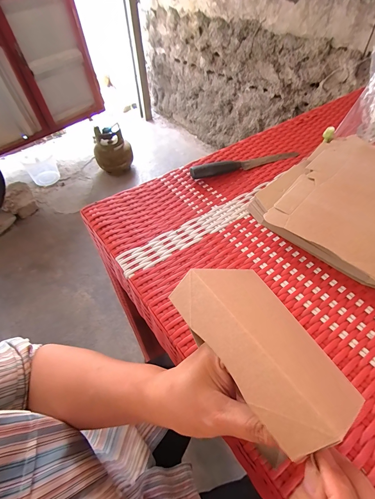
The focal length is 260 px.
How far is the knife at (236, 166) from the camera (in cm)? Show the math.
Edges: (190, 174), (298, 153)
Real size across the line of sight ≈ 23.0 cm
Size in the image = √((298 - 190)² + (174 - 153)²) = 110 px
Depth = focal length × real size / size in the image = 260 × 23.0 / 110 = 54.4 cm
